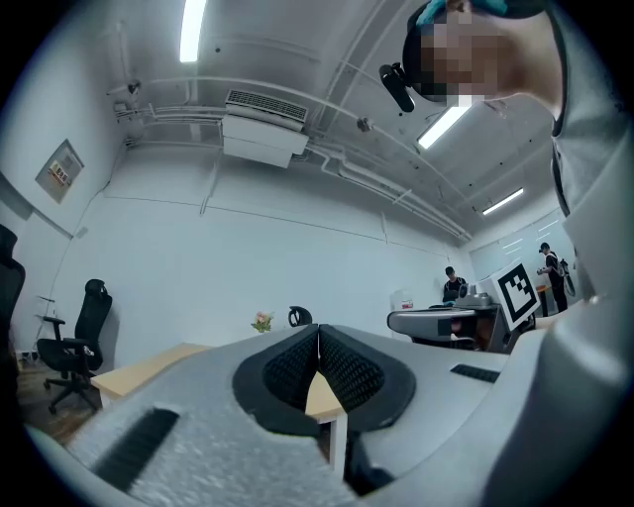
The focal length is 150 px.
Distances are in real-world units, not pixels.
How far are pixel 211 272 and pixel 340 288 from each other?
138.4cm

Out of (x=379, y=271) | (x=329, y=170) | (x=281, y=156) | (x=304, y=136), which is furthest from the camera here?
(x=379, y=271)

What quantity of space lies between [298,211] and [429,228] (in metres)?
3.400

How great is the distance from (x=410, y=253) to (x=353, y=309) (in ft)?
5.587

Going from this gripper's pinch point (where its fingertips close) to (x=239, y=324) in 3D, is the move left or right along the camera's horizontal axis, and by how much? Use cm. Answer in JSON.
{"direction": "left", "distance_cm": 72.2}

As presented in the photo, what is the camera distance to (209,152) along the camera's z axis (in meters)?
1.640

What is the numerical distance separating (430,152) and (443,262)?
2526 mm

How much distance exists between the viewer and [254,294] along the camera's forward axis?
1.341 metres

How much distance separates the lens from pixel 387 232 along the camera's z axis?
246.2 cm

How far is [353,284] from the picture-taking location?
180.9cm

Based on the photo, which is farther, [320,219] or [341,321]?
[320,219]

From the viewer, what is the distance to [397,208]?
2.915 metres

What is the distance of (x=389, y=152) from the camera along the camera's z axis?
237.9cm

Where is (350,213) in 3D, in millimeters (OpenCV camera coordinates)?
(502, -586, 2249)

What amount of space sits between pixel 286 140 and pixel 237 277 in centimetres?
159.7

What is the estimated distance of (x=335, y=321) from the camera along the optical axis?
1.552 meters

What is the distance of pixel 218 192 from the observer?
61.07 inches

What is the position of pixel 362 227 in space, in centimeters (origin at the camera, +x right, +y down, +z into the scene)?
(68.3, -36.9, 223.7)

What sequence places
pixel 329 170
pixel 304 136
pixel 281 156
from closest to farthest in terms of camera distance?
pixel 304 136
pixel 281 156
pixel 329 170

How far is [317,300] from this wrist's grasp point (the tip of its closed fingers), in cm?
153.0

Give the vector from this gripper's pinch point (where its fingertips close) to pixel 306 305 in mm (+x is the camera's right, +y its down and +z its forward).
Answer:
(-123, 513, 1390)

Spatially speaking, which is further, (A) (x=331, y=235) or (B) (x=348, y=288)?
(A) (x=331, y=235)

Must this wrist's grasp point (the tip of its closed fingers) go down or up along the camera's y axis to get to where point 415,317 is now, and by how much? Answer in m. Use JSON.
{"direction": "down", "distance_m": 0.022}

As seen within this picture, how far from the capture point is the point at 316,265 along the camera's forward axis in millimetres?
1708

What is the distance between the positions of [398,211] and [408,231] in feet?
1.548

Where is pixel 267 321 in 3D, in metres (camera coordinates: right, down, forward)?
(-0.331, 0.469, 0.917)
